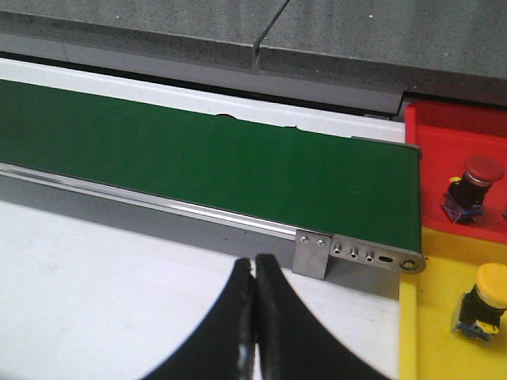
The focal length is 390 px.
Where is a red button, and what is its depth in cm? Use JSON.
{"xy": [483, 166], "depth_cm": 40.4}
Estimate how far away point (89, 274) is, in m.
0.407
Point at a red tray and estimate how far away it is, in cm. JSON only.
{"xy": [451, 132], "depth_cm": 57.2}
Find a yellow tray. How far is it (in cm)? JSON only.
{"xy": [436, 352], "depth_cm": 34.2}
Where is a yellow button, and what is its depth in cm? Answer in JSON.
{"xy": [492, 275], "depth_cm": 31.2}
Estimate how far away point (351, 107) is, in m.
0.617
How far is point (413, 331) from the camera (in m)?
0.333
